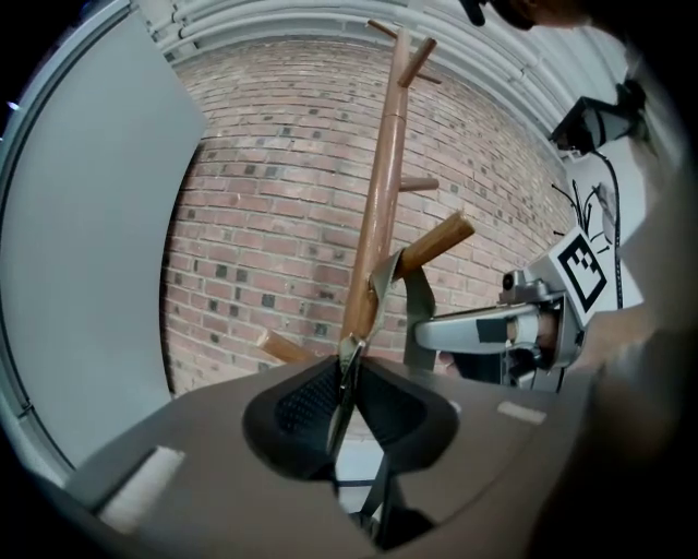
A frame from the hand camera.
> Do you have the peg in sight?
yes
